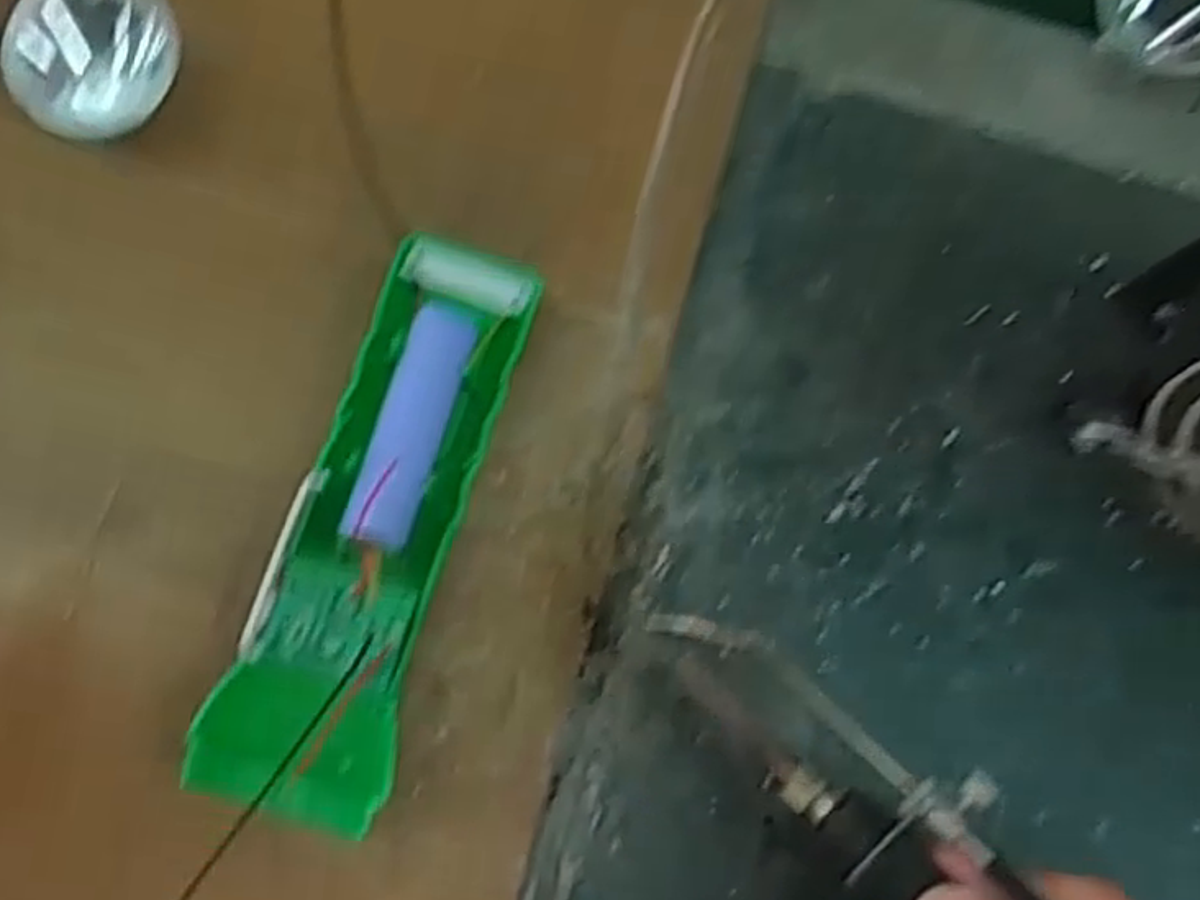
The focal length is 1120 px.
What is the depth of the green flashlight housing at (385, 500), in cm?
30.4
